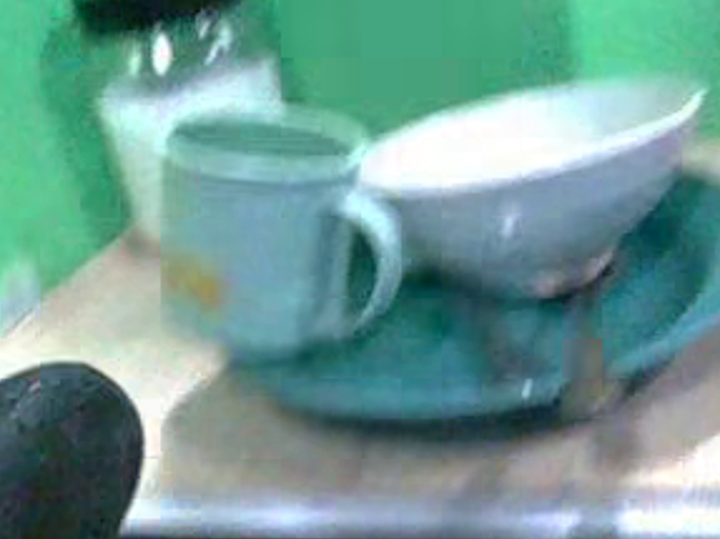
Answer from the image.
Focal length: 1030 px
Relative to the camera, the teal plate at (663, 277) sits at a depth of 40.2 centimeters.
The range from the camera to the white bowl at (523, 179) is 35.7 centimeters.
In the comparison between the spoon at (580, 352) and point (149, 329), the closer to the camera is the spoon at (580, 352).
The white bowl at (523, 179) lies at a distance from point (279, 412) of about 13.0 centimeters.
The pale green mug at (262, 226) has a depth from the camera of 35.6 centimeters.
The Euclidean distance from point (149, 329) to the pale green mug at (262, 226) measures 15.5 centimeters.
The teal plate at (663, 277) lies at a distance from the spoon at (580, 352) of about 7.7 centimeters.
